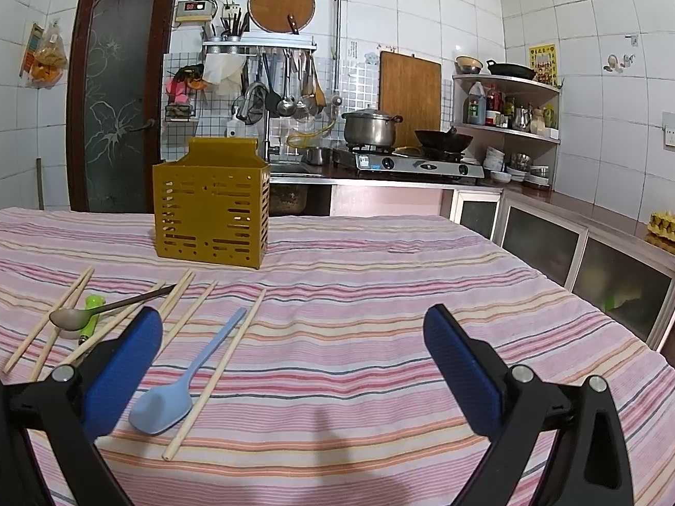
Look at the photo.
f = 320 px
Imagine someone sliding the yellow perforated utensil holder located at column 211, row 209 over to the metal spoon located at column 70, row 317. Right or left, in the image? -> left
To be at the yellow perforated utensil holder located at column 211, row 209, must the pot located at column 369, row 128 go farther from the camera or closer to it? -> closer
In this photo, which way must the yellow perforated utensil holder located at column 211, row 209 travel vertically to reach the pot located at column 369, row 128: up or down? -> up
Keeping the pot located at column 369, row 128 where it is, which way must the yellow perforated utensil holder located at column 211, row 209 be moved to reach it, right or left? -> right
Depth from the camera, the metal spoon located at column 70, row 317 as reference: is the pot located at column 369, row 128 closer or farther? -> farther
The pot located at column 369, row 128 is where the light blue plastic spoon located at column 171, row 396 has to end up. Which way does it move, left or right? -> right
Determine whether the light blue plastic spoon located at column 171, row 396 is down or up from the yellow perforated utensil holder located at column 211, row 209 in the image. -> down
